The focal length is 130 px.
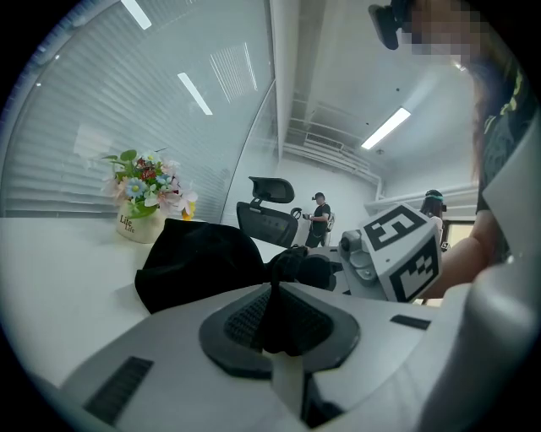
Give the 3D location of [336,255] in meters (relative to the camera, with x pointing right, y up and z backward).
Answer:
(0.086, -0.051, -0.157)

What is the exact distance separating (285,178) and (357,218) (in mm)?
2259

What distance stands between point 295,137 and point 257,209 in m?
3.01

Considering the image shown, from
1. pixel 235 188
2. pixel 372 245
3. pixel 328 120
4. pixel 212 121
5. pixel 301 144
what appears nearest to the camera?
pixel 372 245

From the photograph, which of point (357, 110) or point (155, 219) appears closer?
point (155, 219)

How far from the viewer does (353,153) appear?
2759 millimetres

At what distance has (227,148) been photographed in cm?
75.9

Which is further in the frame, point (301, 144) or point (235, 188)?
point (301, 144)

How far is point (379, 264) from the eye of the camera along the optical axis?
0.08 meters

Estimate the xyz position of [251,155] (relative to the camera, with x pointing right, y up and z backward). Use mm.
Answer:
(-215, 630, -1208)

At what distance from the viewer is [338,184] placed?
10.387 ft

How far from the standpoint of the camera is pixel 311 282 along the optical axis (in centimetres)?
15.9

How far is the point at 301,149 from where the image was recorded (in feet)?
9.44

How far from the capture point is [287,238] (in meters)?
0.75

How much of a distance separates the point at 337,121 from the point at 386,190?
2.23 m

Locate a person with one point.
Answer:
(319, 218)

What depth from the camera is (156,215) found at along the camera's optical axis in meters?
0.21

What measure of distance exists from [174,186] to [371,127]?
136.80 inches
